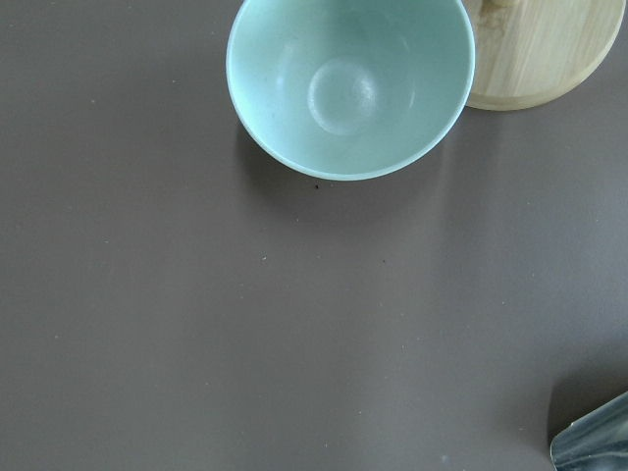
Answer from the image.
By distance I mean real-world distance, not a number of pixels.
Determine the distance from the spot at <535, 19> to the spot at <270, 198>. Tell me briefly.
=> Roughly 20.3cm.
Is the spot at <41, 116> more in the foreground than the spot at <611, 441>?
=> No.
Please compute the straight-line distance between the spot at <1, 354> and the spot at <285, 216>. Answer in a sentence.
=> It's about 21.9cm.
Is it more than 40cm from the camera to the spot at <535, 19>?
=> No.
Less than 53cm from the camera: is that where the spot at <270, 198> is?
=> Yes.
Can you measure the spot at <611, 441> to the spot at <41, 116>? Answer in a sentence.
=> I get 41.9cm.
